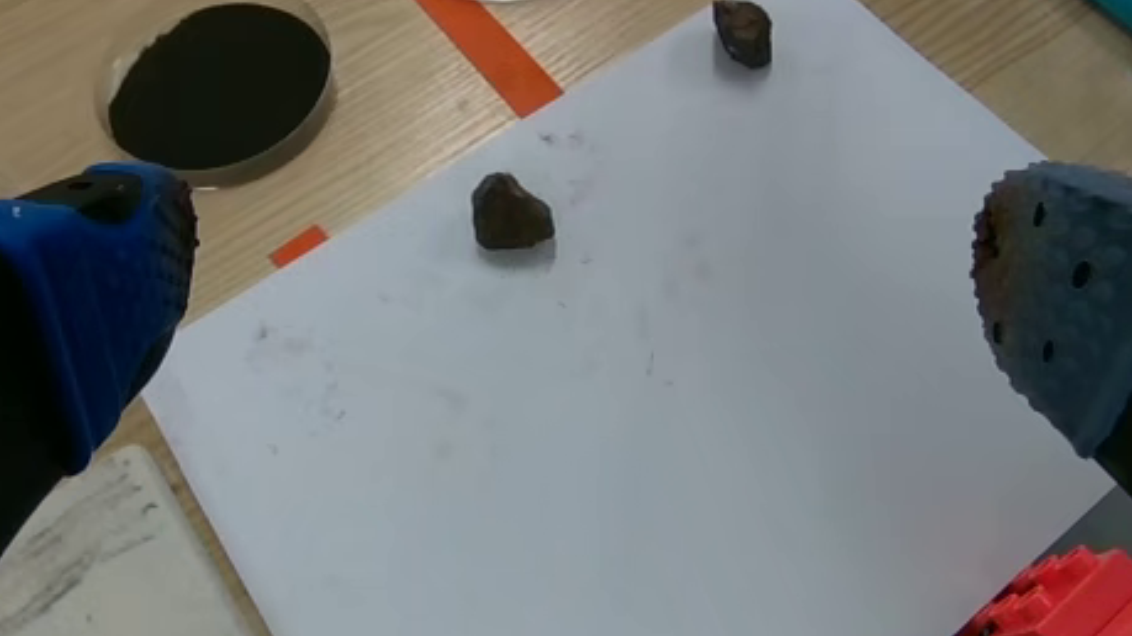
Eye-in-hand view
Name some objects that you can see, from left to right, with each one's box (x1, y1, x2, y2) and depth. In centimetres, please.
dark brown rock: [471, 173, 555, 251]; 32.5 cm
dark brown rock: [713, 0, 772, 69]; 35.6 cm

